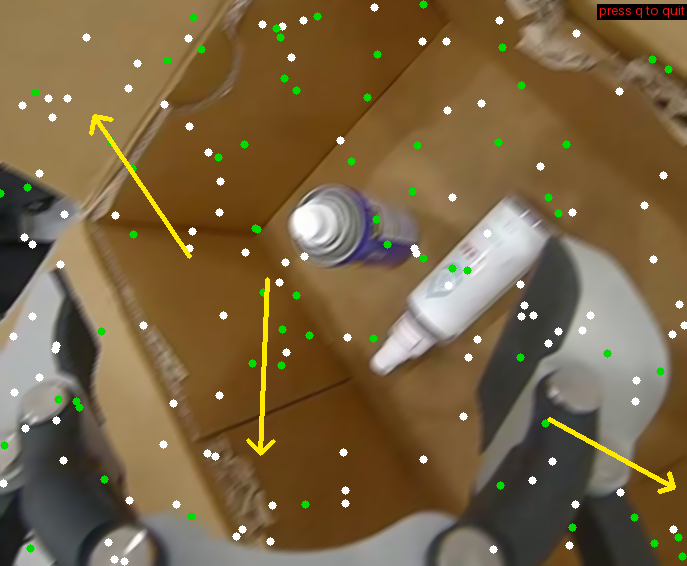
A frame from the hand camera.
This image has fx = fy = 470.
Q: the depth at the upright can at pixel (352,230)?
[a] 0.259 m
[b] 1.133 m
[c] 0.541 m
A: [a]
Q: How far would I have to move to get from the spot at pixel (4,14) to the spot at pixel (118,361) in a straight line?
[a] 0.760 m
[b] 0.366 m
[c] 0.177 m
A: [c]
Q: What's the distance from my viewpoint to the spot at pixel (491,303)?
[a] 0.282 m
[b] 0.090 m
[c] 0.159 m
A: [a]
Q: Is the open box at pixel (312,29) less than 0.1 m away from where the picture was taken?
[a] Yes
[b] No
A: [b]
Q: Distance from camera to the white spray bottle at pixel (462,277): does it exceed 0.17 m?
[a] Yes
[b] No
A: [a]
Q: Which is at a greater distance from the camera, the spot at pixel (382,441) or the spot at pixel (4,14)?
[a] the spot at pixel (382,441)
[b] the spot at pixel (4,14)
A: [a]
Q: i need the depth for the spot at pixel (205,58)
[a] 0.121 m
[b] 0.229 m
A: [b]
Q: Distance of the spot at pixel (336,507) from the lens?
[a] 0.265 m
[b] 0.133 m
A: [a]
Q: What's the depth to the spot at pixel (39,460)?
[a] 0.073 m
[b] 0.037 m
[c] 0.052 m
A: [a]
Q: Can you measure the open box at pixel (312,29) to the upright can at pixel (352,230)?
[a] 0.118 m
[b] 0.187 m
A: [a]
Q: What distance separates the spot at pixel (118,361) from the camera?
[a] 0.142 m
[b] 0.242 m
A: [b]
